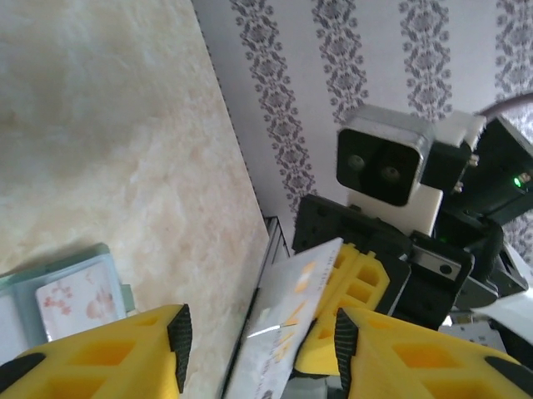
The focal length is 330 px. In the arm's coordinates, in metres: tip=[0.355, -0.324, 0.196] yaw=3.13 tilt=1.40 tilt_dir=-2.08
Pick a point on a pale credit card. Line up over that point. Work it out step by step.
Pale credit card: pixel (291, 300)
Going straight down, the gripper lands: left of the picture
Error right in the picture ~ 0.029 m
Error up in the picture ~ 0.014 m
Picture right, in the arm's axes = (cos(yaw), sin(yaw)) = (cos(3.13), sin(3.13)) = (-1.000, 0.012)
Picture up, in the arm's axes = (-sin(yaw), cos(yaw)) = (-0.012, -1.000)
Move = error right * picture right + error up * picture up = 0.029 * (-1.000, 0.012) + 0.014 * (-0.012, -1.000) = (-0.029, -0.014) m
New position = tip + move = (0.355, -0.324) + (-0.029, -0.014) = (0.326, -0.338) m
Length of the move = sqrt((-0.029)**2 + (-0.014)**2) = 0.032 m
Lined up before moving (within 0.02 m)? 0.032 >= 0.02, so no
